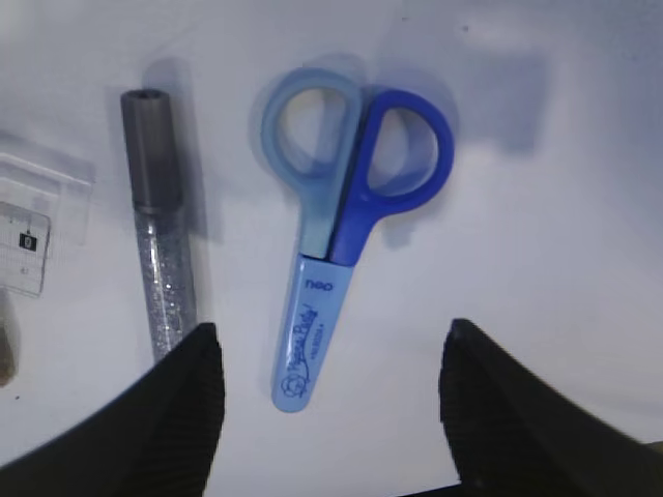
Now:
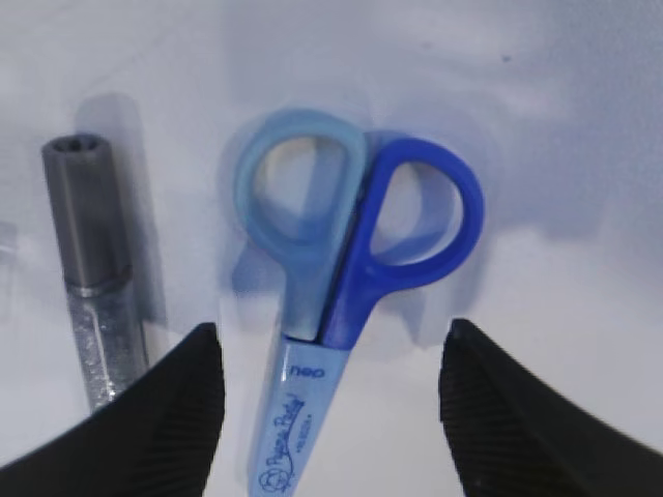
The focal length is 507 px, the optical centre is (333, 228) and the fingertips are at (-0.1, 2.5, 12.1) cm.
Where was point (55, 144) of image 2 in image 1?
[129, 94]
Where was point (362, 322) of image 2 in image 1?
[362, 243]
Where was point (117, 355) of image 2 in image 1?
[170, 267]
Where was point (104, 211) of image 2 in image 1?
[163, 148]
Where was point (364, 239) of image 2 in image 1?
[361, 174]
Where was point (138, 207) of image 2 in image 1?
[188, 149]
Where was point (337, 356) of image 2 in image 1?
[343, 272]
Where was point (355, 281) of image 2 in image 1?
[356, 209]
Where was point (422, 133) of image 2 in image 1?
[405, 86]
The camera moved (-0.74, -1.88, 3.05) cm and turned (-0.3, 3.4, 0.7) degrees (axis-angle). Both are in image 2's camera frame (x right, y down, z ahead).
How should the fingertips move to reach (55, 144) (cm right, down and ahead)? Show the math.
Match in image 1: (129, 94)
Lens distortion: small
Corrected for the turn = (129, 94) rotated by (0.3, -3.4, -0.7) degrees = (91, 90)
Shift in y = 90 - 144 = -54 px
Pixels from centre = 90 - 228 = -138 px
Depth = (focal length × move down - pixels from centre × move ahead) / shift = (507 × (-1.88) - (-138) × 3.05) / (-54) = (-953.16 - (-420.9)) / (-54) = -532.26 / (-54) = 9.9 cm
Right of the camera = (x - centre x) × depth / focal length = (55 - 333) × 9.9 / 507 = -5.4 cm
Down from the camera = (y - centre y) × depth / focal length = (144 - 228) × 9.9 / 507 = -1.6 cm
Offset = (right, down, depth) - fingertips = (-5.4, -1.6, 9.9) - (-0.1, 2.5, 12.1) = (-5.3, -4.1, -2.2) cm
Between the fingers? no
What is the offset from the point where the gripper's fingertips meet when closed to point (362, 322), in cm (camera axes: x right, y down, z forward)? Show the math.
Match in image 1: (362, 243)
Lens distortion: small
Corrected for the turn = (362, 243) rotated by (0.3, -3.4, -0.7) degrees = (332, 240)
Shift in y = 240 - 322 = -82 px
Pixels from centre = 240 - 228 = 12 px
Depth = (focal length × move down - pixels from centre × move ahead) / shift = (507 × (-1.88) - 12 × 3.05) / (-82) = (-953.16 - 36.6) / (-82) = -989.76 / (-82) = 12.1 cm
Right of the camera = (x - centre x) × depth / focal length = (362 - 333) × 12.1 / 507 = 0.7 cm
Down from the camera = (y - centre y) × depth / focal length = (322 - 228) × 12.1 / 507 = 2.2 cm
Offset = (right, down, depth) - fingertips = (0.7, 2.2, 12.1) - (-0.1, 2.5, 12.1) = (0.8, -0.3, 0.0) cm
Between the fingers? yes
